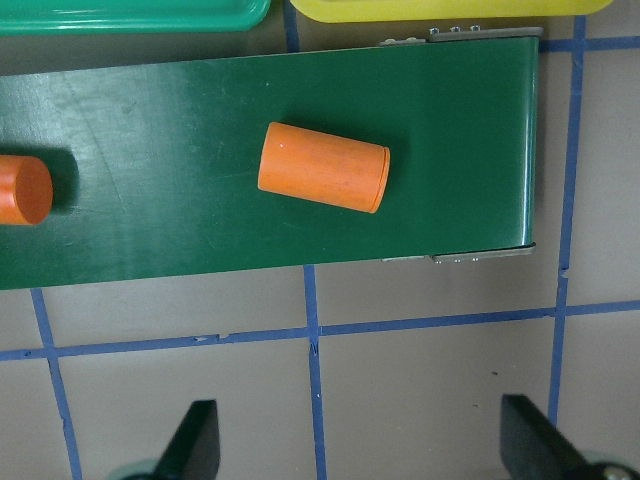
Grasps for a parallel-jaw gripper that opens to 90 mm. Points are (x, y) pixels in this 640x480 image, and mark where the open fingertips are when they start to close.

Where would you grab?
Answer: [[313, 214], [333, 118]]

